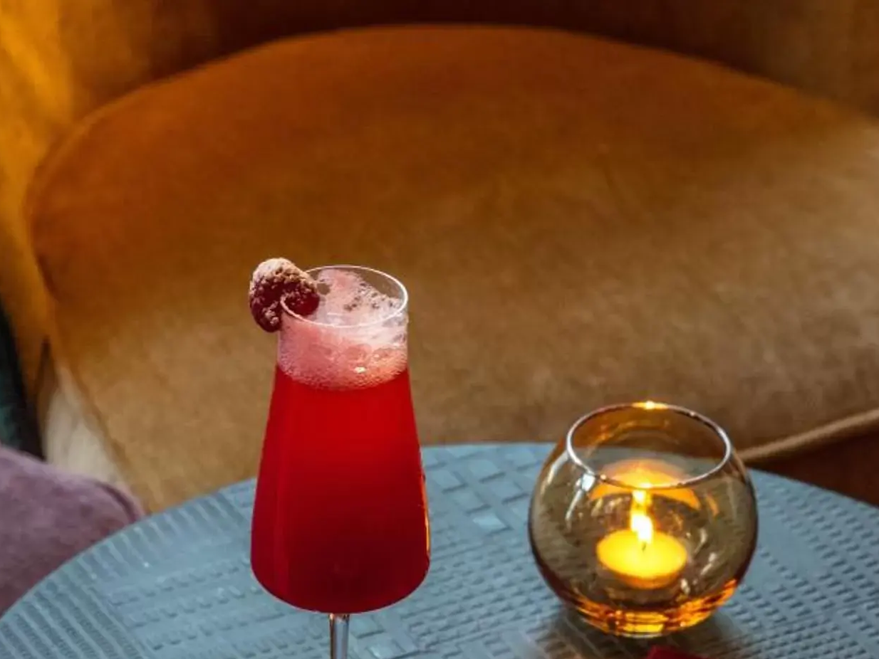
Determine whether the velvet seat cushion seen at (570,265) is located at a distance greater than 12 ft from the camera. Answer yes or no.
No.
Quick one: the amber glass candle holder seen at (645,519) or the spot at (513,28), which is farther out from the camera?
spot at (513,28)
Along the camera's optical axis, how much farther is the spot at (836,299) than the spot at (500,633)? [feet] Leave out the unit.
0.9
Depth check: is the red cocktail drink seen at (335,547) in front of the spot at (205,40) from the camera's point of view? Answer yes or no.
Yes.
